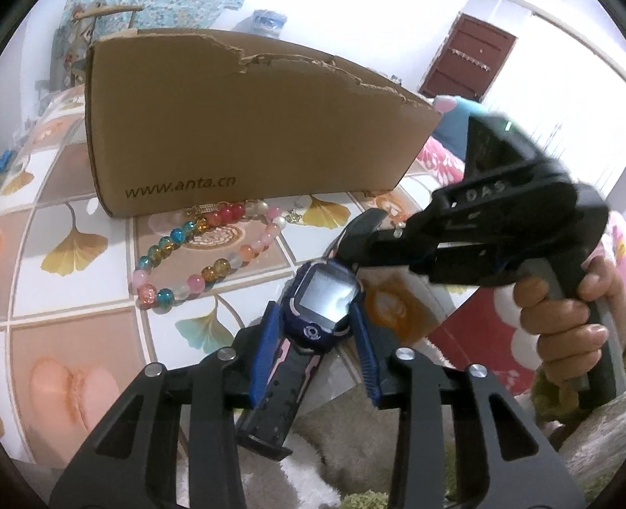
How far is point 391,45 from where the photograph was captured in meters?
1.729

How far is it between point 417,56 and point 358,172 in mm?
2975

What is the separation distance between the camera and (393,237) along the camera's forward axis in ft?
0.387

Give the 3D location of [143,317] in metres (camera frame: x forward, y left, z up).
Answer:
(0.095, 0.081, -0.031)

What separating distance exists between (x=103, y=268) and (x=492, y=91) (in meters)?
3.076

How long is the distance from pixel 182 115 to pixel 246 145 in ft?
0.146

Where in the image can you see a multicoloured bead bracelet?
[202, 253]

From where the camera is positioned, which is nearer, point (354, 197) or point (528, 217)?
point (528, 217)

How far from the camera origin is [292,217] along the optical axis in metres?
0.175

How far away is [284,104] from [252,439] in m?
0.158

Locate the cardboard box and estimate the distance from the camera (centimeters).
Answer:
[243, 123], 11.7 centimeters

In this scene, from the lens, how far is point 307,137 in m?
0.148

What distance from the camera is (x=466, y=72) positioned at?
1803 millimetres

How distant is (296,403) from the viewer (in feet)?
0.288

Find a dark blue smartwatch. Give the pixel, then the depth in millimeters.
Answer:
[324, 300], 113 millimeters

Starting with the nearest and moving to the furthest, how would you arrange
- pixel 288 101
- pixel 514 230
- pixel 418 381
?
pixel 418 381, pixel 514 230, pixel 288 101

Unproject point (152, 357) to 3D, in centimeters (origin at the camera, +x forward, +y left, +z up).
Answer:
(8.6, 7.1, -4.6)

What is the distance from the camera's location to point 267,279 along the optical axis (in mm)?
140

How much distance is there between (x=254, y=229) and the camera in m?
0.156

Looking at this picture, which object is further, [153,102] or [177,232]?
[177,232]
